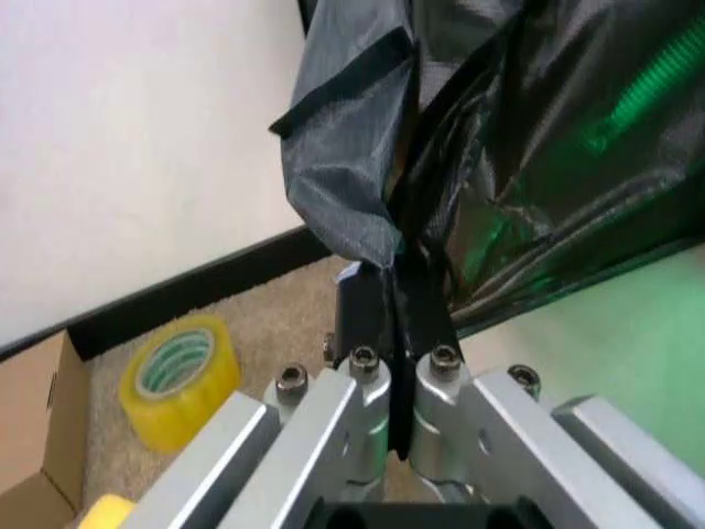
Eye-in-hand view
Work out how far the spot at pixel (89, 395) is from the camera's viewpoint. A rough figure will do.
18 inches

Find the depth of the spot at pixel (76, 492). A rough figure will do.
13 inches

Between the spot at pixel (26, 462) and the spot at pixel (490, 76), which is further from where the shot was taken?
the spot at pixel (26, 462)

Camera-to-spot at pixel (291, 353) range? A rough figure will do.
17 inches

